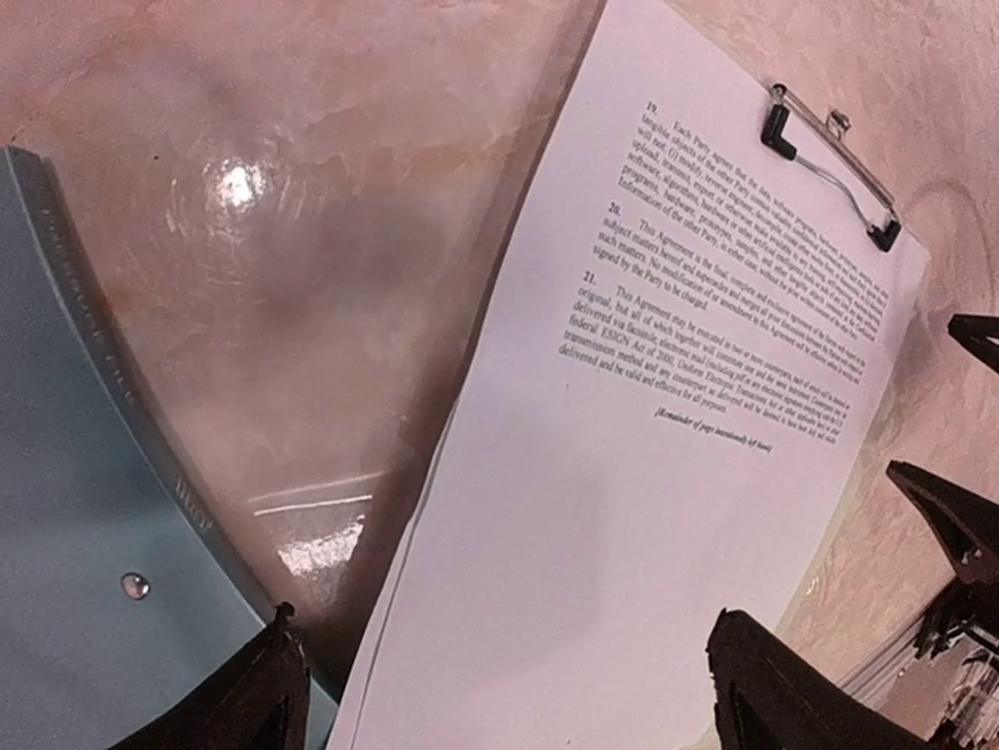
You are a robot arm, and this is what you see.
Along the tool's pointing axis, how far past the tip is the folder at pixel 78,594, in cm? 1.2
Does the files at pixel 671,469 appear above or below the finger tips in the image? Above
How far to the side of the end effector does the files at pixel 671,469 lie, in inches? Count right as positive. 2.4
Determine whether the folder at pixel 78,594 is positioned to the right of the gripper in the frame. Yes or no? No
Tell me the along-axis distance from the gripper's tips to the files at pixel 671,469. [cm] 9.4
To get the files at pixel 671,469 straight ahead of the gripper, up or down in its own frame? down
